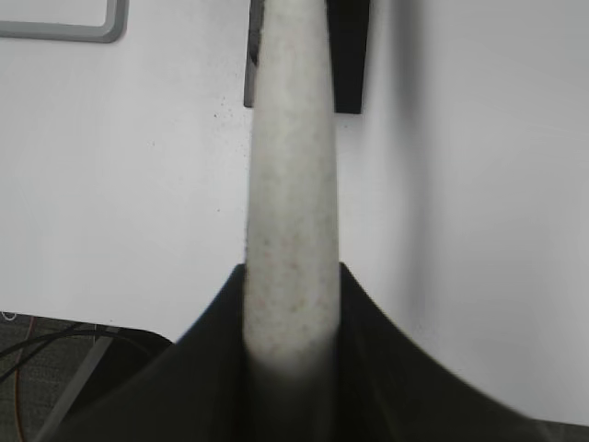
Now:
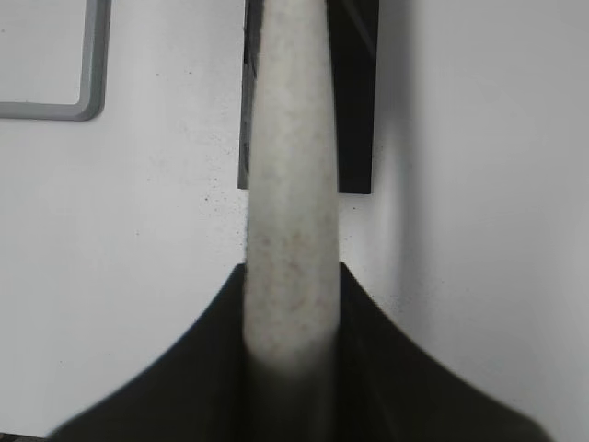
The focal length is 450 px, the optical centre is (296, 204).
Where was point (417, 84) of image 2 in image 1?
[408, 14]
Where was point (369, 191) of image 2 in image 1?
[359, 110]
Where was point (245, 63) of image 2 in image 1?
out of view
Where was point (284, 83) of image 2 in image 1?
moved
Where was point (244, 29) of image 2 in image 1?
out of view
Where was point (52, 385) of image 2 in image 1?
[76, 275]
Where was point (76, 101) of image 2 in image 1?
[102, 23]
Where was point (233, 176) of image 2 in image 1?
[239, 95]
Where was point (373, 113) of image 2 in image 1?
[367, 40]
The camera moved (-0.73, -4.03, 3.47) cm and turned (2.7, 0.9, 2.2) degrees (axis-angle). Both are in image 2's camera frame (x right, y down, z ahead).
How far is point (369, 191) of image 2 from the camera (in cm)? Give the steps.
Same point in image 1: (359, 110)
Lens distortion: small
Corrected for the turn = (359, 110) rotated by (-2.7, -0.9, -2.2) degrees = (348, 130)
Disparity in y = 130 - 191 = -61 px
Pixels from centre = 130 - 204 = -74 px
Depth = (focal length * move down - pixels from centre * move ahead) / disparity = (450 * (-4.03) - (-74) * 3.47) / (-61) = (-1813.5 - (-256.78)) / (-61) = -1556.72 / (-61) = 25.5 cm
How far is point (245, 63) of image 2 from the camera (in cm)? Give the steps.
Same point in image 1: out of view, so can't triangulate
Depth: about 27.1 cm
